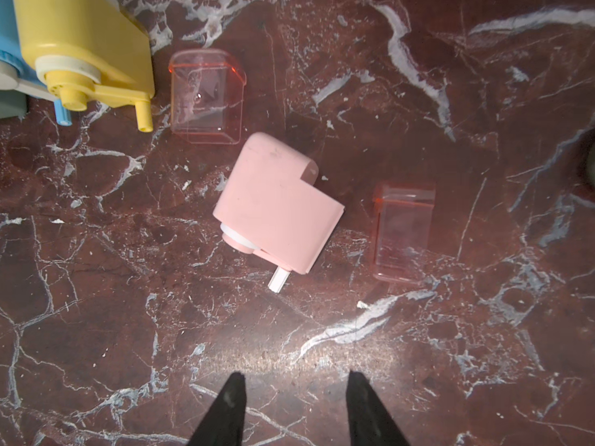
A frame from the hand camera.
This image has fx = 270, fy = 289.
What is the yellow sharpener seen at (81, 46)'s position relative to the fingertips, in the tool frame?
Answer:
141 millimetres left, 109 millimetres up and 146 millimetres forward
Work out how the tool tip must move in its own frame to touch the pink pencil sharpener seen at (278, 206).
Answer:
12 millimetres left, 23 millimetres up and 101 millimetres forward
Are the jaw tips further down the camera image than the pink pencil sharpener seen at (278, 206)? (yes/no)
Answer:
Yes
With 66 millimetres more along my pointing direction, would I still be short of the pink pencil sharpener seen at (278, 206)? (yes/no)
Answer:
Yes
